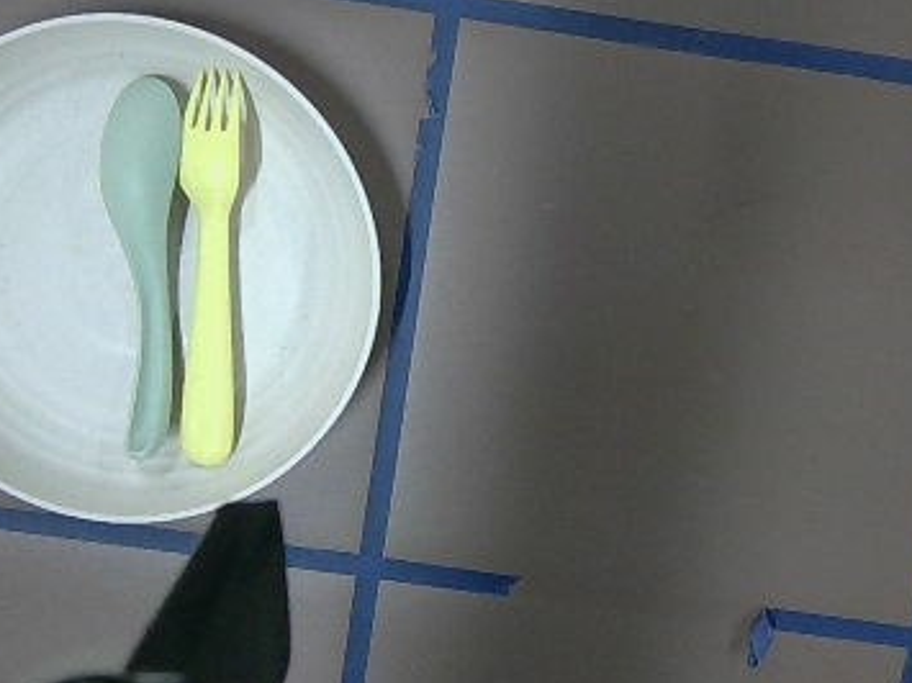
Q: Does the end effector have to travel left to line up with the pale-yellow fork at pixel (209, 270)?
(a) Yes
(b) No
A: a
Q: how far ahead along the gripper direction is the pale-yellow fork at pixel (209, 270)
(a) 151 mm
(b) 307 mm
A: b
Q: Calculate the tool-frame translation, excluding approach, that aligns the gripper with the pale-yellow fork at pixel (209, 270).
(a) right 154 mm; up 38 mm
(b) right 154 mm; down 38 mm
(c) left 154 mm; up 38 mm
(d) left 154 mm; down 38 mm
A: d
